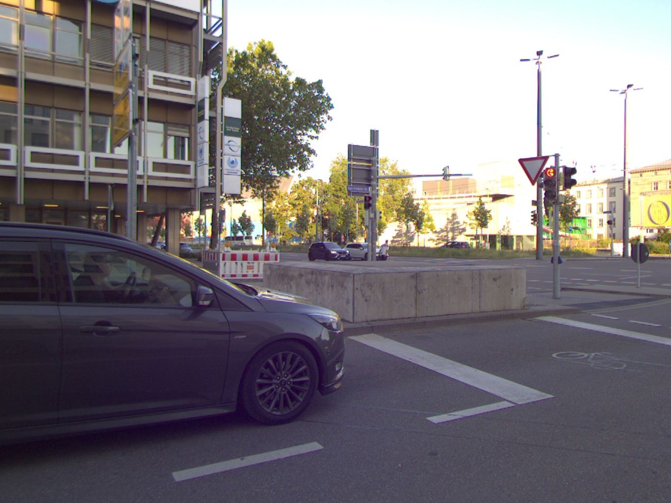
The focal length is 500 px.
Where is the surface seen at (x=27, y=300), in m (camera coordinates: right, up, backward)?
(-1.86, -0.29, -3.02)

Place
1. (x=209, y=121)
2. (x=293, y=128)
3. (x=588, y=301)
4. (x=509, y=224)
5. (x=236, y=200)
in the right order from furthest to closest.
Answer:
(x=509, y=224), (x=236, y=200), (x=293, y=128), (x=209, y=121), (x=588, y=301)

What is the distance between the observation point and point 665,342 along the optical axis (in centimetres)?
693

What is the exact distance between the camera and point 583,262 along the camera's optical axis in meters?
28.1

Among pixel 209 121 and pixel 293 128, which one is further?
pixel 293 128

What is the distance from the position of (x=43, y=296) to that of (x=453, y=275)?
269 inches

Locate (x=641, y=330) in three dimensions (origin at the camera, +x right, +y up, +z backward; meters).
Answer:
(4.76, -1.18, -7.81)

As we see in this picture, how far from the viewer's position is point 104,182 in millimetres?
23423

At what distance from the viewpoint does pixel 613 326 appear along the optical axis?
813cm

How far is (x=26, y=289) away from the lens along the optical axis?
9.94 feet

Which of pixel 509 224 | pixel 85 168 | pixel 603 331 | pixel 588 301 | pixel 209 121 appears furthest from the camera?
pixel 509 224

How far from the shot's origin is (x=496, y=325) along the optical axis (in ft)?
26.3

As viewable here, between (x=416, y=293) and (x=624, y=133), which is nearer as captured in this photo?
(x=416, y=293)

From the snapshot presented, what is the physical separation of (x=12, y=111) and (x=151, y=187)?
21.2 ft

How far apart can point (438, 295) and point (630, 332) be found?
2.93 meters

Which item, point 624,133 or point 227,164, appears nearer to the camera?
point 227,164

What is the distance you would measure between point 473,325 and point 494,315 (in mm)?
983

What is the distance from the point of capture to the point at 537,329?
7.82 metres

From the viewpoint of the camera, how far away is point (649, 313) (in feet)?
31.1

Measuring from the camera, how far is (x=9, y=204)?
23841 mm

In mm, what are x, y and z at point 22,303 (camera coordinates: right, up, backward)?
(-1908, -303, -3048)

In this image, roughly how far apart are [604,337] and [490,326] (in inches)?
62.4

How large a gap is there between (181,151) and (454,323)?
24109 mm
